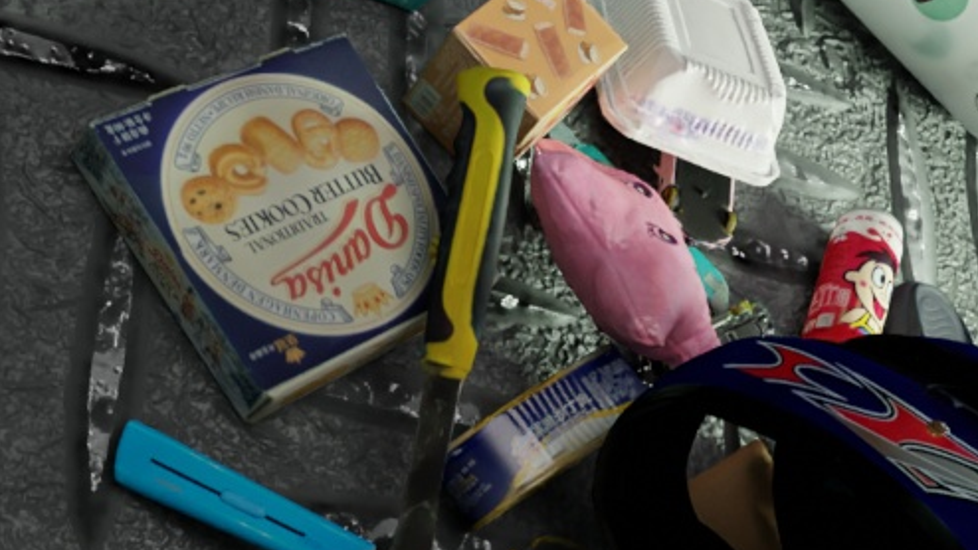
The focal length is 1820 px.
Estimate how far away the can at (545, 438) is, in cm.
106.6
